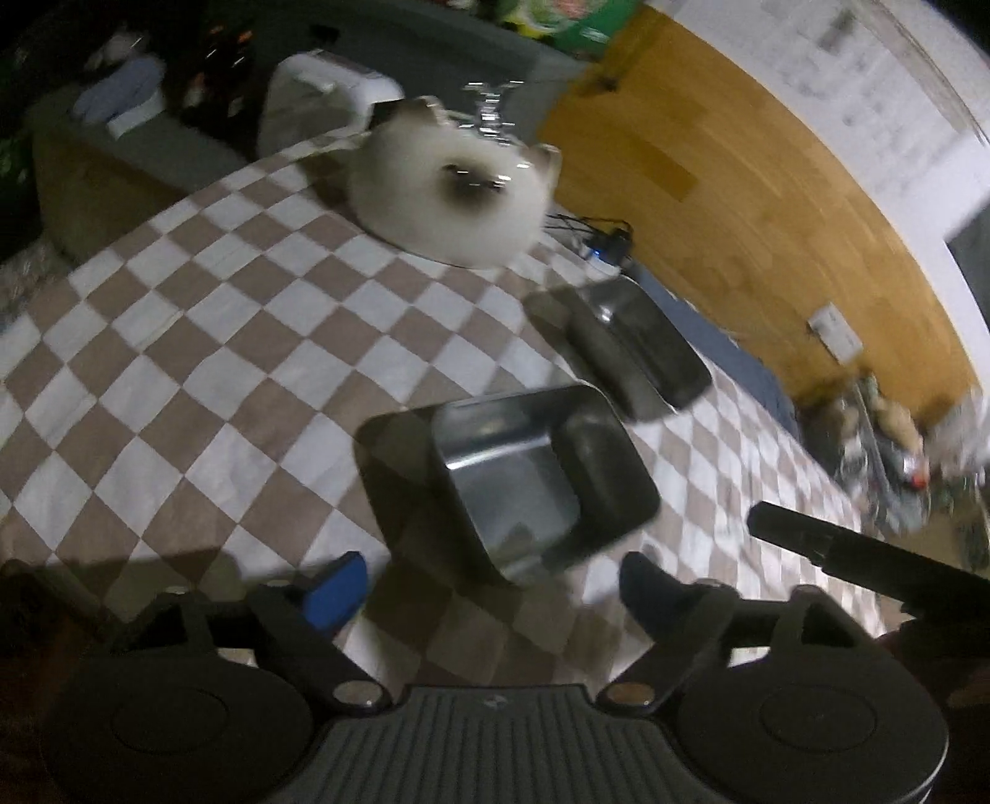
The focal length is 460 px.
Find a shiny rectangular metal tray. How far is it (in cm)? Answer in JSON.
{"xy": [548, 478], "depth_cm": 31.2}
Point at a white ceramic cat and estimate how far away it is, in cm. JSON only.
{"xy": [448, 193], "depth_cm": 31.3}
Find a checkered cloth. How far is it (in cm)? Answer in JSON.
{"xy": [215, 400], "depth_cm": 22.7}
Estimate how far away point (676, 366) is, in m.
0.415
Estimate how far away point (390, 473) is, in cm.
26.1
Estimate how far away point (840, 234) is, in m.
0.757
